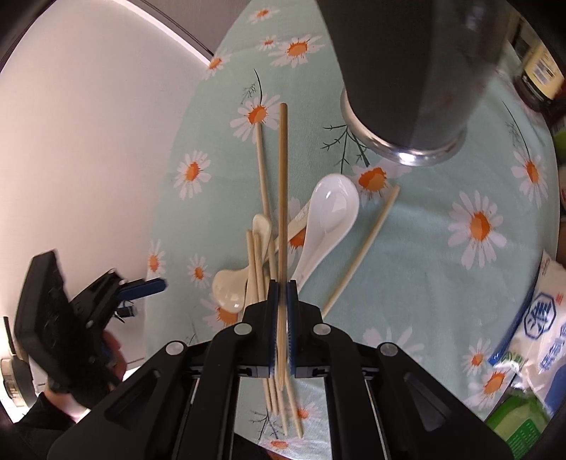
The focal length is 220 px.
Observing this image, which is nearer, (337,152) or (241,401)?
(337,152)

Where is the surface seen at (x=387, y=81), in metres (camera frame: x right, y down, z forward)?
(0.055, -0.078, 0.080)

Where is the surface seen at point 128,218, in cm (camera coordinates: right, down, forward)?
(-97.8, -10.3, 114.3)

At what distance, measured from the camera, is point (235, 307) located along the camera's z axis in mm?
197

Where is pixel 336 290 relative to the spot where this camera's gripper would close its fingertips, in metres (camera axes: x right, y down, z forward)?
(0.043, 0.007, 0.035)

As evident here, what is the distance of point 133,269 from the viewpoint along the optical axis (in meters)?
1.260

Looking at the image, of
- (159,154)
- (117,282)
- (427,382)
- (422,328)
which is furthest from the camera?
(159,154)

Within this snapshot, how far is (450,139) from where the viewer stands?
0.374 ft

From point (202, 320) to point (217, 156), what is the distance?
18.3cm

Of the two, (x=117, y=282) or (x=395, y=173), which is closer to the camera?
(x=395, y=173)

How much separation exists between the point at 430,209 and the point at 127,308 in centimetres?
149.0

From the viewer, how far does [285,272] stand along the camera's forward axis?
129 millimetres

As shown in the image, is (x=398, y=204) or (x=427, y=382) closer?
(x=427, y=382)

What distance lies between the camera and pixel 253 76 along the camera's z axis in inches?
8.30

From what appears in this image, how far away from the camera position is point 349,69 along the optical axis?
9.6cm

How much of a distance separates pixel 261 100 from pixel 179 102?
1437mm

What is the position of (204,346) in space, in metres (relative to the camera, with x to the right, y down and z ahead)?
(-0.029, 0.043, 0.071)

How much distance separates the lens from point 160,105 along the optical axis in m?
1.074

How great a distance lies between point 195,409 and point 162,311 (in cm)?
25.8

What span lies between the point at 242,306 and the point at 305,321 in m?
0.120

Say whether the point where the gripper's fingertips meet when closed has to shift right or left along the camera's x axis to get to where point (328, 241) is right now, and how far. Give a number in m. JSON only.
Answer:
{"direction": "right", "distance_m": 0.035}

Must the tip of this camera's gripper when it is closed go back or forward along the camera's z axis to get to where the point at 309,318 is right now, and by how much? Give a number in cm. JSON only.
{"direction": "back", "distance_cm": 4.2}

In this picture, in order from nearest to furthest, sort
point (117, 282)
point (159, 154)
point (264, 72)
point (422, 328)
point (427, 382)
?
point (427, 382) < point (422, 328) < point (117, 282) < point (264, 72) < point (159, 154)

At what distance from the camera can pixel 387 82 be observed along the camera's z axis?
81mm

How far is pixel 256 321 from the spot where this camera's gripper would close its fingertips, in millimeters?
45

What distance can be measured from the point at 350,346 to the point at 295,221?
0.409ft

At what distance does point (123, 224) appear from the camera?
3.684 feet
